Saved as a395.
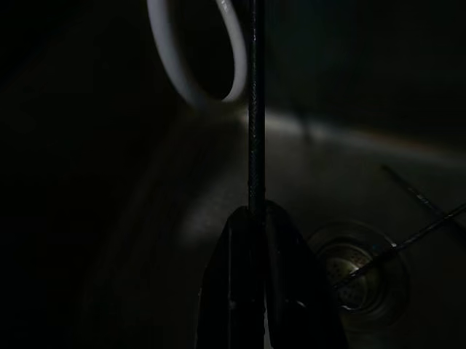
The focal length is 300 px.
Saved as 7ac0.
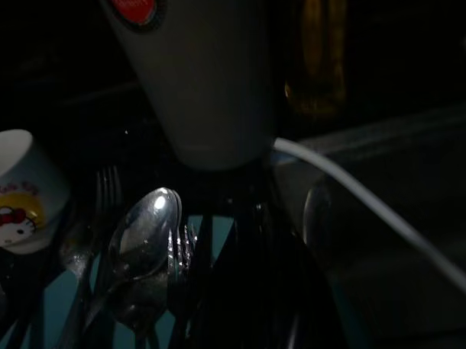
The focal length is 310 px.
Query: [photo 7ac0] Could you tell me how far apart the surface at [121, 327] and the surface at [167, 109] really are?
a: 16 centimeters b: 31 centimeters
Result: a: 16 centimeters
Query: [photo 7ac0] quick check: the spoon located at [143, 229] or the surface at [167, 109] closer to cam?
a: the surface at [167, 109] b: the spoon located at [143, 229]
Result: b: the spoon located at [143, 229]
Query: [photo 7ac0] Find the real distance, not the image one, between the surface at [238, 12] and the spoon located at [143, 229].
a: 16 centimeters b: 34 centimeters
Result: a: 16 centimeters
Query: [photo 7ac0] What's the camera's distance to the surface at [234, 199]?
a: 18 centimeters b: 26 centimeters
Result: b: 26 centimeters
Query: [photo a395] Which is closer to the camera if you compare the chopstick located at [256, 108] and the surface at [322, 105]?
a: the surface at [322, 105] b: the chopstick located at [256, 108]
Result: b: the chopstick located at [256, 108]
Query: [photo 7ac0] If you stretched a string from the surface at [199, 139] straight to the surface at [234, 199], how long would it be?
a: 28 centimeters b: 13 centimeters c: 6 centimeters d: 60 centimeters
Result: c: 6 centimeters
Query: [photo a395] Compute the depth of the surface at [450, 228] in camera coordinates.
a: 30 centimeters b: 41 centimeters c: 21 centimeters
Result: a: 30 centimeters
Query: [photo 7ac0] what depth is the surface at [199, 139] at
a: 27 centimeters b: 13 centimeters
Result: a: 27 centimeters
